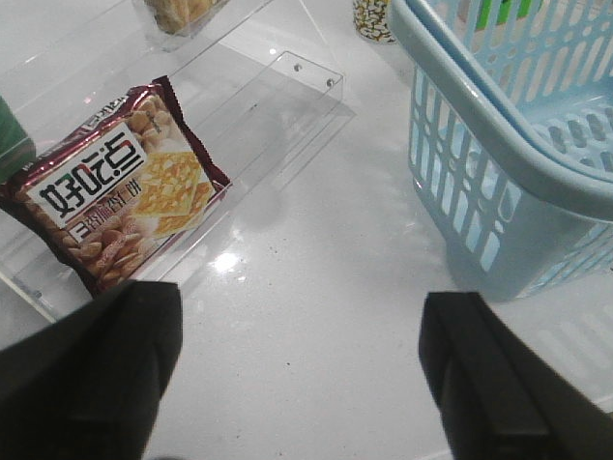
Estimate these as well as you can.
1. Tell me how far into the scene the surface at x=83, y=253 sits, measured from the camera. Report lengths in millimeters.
348 millimeters
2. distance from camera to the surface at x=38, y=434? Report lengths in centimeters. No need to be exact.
7 centimeters
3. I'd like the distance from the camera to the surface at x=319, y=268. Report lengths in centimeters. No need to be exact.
41 centimeters
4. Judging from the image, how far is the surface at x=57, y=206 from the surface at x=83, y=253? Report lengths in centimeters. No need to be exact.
4 centimeters
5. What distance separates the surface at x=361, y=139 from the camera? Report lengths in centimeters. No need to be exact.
48 centimeters
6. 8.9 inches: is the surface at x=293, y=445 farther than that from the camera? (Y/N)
Y
